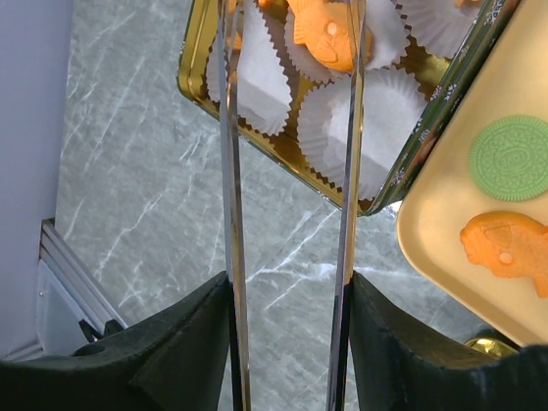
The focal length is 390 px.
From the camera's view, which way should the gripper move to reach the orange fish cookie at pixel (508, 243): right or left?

Right.

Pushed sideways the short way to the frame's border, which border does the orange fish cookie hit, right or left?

Right.

